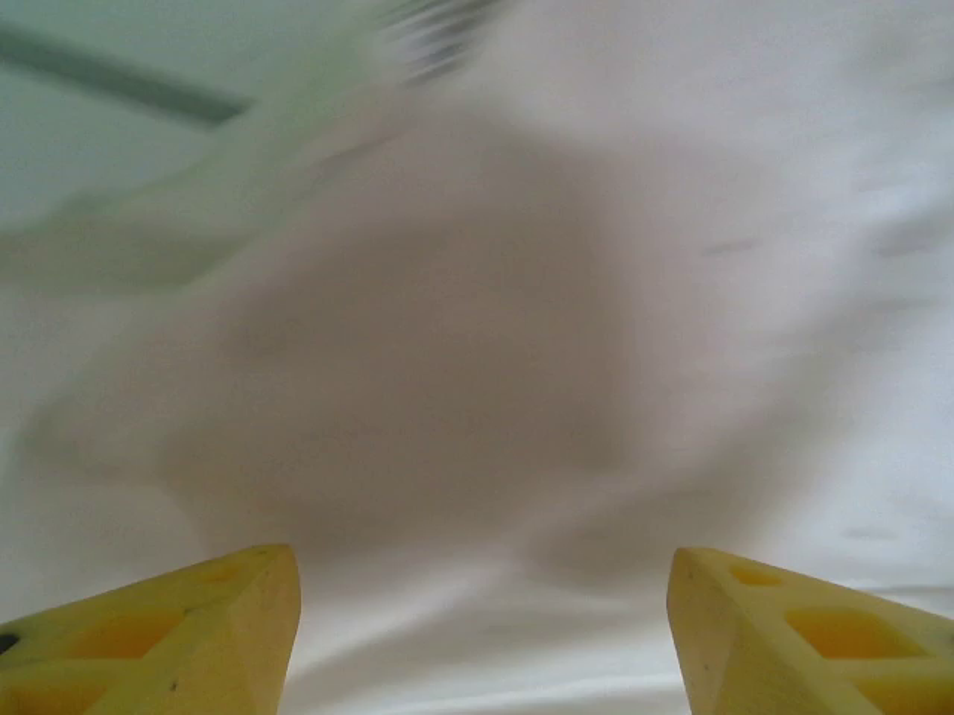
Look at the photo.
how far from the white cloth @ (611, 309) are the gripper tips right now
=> 0.058 m
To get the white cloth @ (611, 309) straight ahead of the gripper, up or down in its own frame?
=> up
